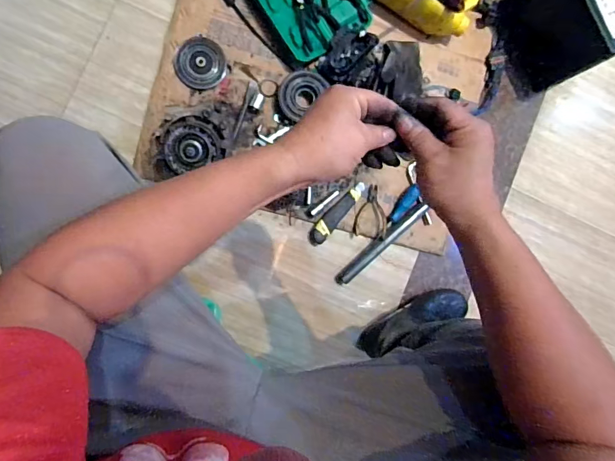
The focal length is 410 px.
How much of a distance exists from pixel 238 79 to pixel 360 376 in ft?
2.137

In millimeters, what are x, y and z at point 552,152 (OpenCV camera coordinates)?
(597, -190, 1030)

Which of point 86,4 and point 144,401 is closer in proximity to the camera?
point 144,401

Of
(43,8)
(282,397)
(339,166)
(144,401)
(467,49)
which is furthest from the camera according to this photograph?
(467,49)

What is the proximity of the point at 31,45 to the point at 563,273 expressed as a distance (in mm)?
1296

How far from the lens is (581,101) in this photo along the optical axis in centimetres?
103.7

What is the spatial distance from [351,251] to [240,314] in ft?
0.901

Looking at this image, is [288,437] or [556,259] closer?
[288,437]

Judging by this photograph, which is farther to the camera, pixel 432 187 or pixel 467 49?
pixel 467 49

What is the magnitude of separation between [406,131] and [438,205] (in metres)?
0.075

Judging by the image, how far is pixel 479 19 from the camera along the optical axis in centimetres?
94.2

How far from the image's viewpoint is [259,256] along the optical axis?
0.873 metres

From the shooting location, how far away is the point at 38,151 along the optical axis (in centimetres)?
34.0

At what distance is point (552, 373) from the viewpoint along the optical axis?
0.357 meters

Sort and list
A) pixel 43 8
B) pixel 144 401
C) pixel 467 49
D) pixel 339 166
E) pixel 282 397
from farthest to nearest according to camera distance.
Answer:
pixel 467 49
pixel 43 8
pixel 282 397
pixel 144 401
pixel 339 166

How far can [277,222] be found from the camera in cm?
87.7

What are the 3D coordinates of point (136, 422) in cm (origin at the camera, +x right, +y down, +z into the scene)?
(-17.8, 20.0, 41.8)

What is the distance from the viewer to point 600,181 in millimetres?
1073

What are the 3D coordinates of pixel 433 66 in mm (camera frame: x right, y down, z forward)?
(286, -375, 951)

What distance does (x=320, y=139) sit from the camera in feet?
1.112

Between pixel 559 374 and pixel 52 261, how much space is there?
0.416 m

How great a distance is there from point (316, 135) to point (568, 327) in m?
0.273

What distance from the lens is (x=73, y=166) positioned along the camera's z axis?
36.2 centimetres
